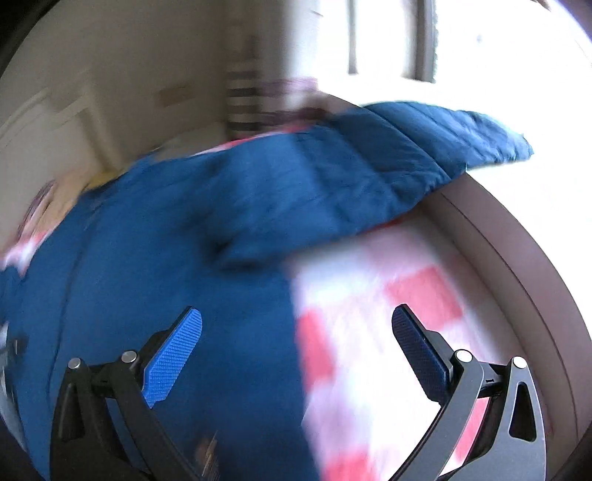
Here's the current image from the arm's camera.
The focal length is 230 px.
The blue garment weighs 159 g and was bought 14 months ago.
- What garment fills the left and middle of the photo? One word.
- Jacket
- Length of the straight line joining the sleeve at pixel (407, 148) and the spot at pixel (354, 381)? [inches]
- 8.2 inches.
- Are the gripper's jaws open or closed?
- Open
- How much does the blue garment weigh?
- 159 g
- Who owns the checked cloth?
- Can't tell from the photo
